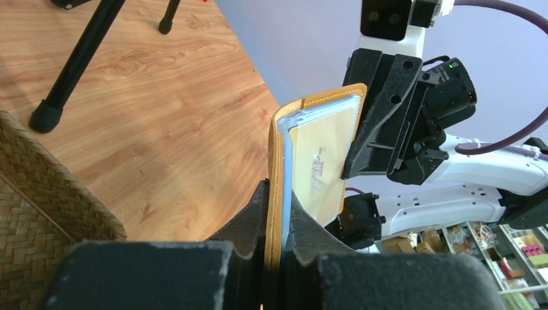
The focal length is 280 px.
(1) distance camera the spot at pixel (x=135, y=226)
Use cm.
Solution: Around 27.8 cm.
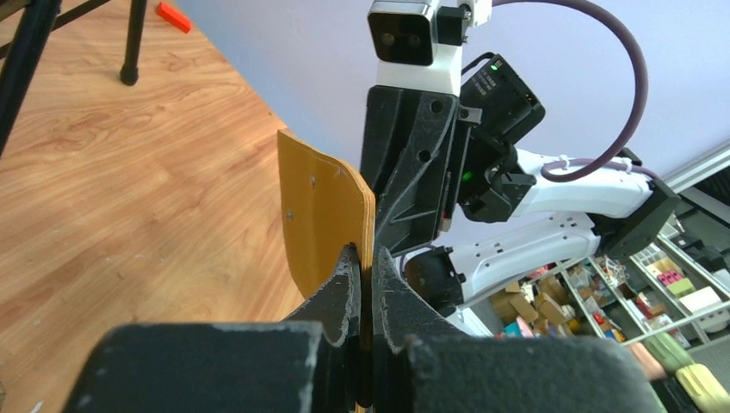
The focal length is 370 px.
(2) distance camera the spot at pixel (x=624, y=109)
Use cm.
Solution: Around 67.7 cm.
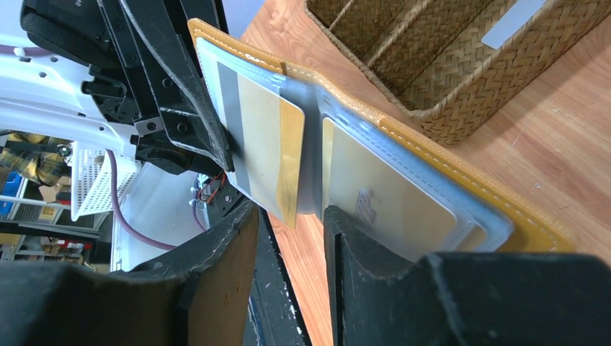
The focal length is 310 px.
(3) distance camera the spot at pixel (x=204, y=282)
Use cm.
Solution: Around 7.2 cm.
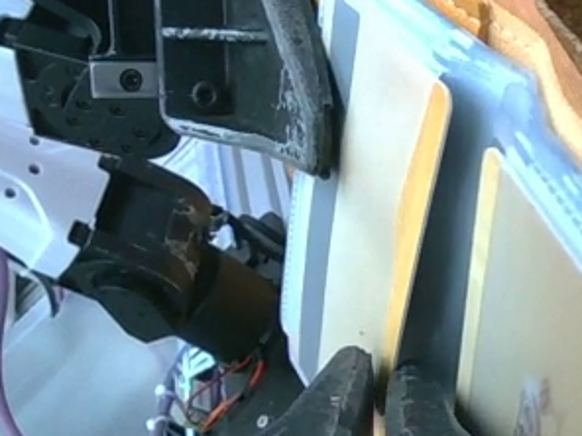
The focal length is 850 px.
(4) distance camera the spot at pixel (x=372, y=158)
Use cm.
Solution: Around 14.2 cm.
